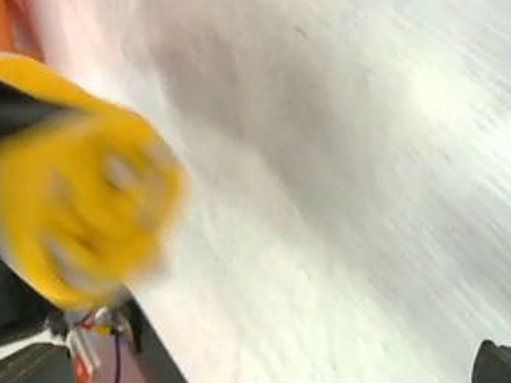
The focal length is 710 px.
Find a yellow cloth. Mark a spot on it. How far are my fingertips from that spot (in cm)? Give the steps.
Where the fingertips would meet: at (261, 349), depth ≈ 14.9 cm
Yellow cloth: at (76, 198), depth ≈ 21.9 cm
Forward = object depth − fingertip depth = 21.9 − 14.9 = 7.0 cm
Right of the fingertips ≈ -5.8 cm
Down from the fingertips ≈ -3.8 cm
Total distance = √(forward² + right² + down²) = √(7.0² + (-5.8)² + (-3.8)²) = 9.9 cm
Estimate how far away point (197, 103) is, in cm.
31.3
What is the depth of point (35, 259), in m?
0.219
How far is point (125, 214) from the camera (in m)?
0.230
